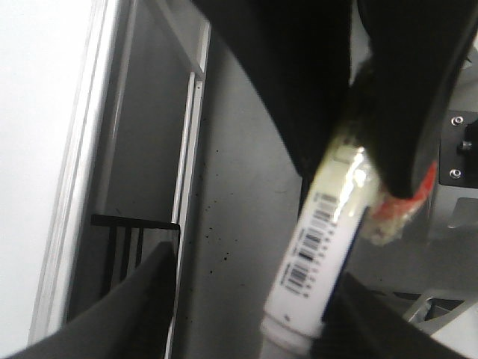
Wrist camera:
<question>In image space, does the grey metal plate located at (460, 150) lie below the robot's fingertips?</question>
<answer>no</answer>
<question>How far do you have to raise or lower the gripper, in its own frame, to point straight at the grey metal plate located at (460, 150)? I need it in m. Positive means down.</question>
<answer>0.030</answer>
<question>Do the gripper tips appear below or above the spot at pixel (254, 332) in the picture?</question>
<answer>above</answer>
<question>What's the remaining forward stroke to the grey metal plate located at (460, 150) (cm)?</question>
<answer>20.6</answer>
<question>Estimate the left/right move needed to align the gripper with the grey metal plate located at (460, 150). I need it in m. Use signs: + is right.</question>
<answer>0.195</answer>
